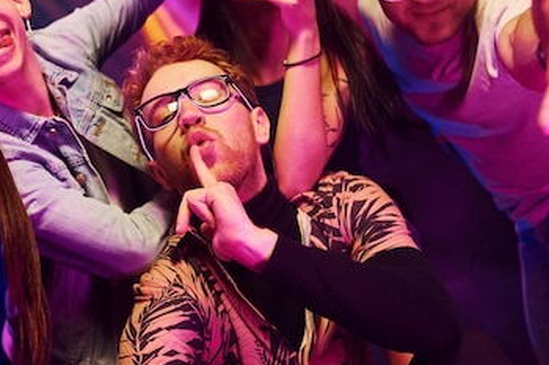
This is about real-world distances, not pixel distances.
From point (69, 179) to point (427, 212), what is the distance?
204 centimetres

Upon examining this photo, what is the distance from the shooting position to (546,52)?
205 cm

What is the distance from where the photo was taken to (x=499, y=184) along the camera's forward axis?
293cm

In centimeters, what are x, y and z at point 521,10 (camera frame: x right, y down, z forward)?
(67, -47, 241)

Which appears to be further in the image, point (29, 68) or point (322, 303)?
point (29, 68)

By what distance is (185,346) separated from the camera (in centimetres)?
211

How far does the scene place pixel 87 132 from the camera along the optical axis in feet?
8.82

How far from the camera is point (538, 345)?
123 inches

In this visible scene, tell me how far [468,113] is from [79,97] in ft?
4.00

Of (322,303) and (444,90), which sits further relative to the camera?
(444,90)

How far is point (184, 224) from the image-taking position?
6.78ft

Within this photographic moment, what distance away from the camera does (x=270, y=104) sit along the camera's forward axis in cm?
286

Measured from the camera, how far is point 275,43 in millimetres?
3032

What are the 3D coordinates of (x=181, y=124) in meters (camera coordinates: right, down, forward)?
(-0.26, -0.16, 2.38)

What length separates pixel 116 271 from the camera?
2413mm

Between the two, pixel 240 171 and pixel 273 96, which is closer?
pixel 240 171

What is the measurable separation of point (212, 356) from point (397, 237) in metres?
0.58

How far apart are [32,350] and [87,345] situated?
30 centimetres

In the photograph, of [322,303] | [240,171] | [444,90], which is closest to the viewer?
[322,303]

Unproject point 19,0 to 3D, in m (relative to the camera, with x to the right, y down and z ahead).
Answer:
(-0.82, -0.58, 2.69)

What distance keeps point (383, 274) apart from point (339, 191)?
0.49 m

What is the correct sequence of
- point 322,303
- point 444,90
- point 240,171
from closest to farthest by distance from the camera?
1. point 322,303
2. point 240,171
3. point 444,90

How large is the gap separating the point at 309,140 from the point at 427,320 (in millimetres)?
738
